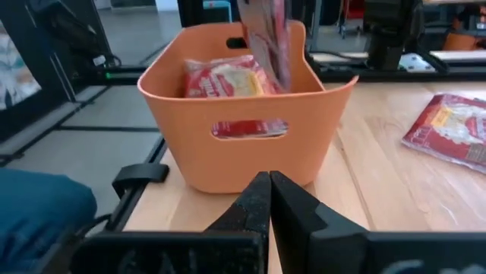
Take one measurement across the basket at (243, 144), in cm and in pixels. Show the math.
Physical span ≈ 15.3 cm
Edge pixels: (150, 110), (344, 105)
Span in pixels = √((344 − 150)² + (110 − 105)²) = 194 px
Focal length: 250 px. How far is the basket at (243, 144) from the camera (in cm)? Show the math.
Distance = focal length × physical span ÷ span in pixels = 250 × 15.3 ÷ 194 = 19.7 cm
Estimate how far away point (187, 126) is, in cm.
19.0
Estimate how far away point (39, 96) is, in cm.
204.8
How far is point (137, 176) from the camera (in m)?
0.274
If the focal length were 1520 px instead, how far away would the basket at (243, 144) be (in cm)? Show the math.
Distance = focal length × physical span ÷ span in pixels = 1520 × 15.3 ÷ 194 = 119.9 cm
